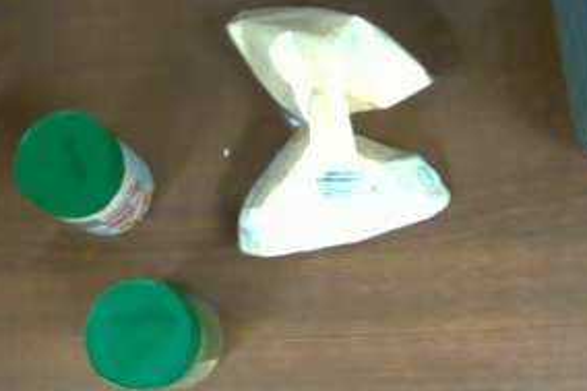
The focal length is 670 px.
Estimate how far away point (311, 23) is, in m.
0.432
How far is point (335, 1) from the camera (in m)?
0.506
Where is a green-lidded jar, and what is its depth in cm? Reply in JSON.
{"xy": [153, 327], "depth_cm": 39.3}
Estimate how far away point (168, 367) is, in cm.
38.8
